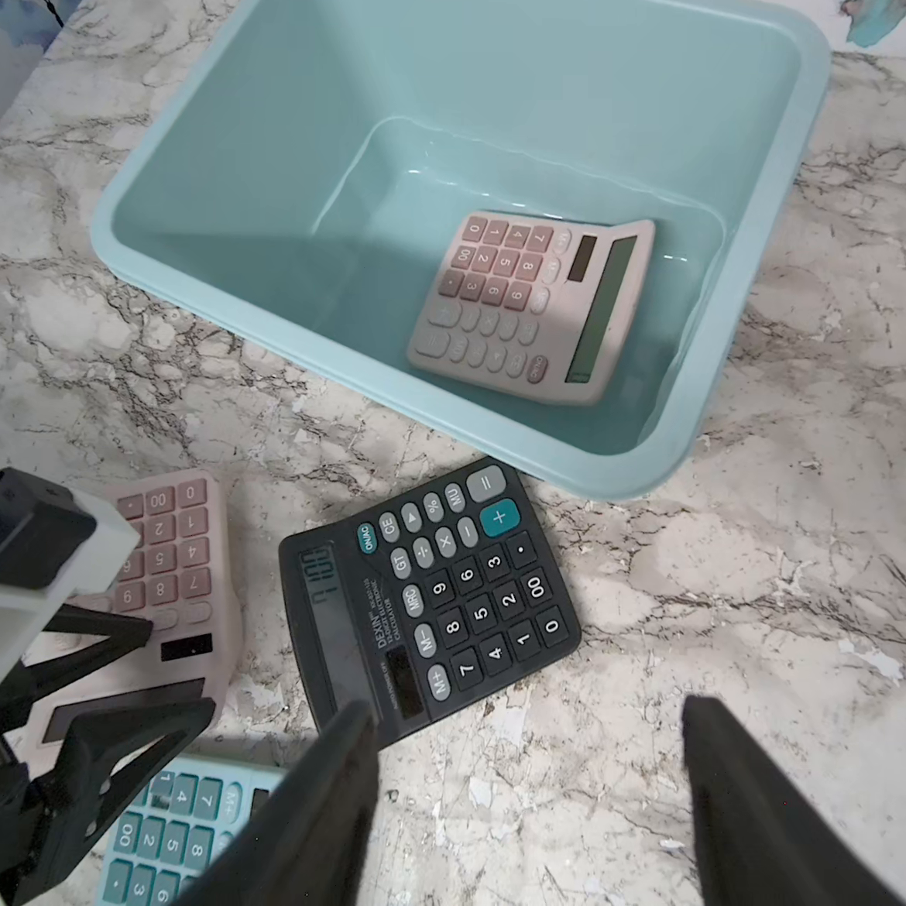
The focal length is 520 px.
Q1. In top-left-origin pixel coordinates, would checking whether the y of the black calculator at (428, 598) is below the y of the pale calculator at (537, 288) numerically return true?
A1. no

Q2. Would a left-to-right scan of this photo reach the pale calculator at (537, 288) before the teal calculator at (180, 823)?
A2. no

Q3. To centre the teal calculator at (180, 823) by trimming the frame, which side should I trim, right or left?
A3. right

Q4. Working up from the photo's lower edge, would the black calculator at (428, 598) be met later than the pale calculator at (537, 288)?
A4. no

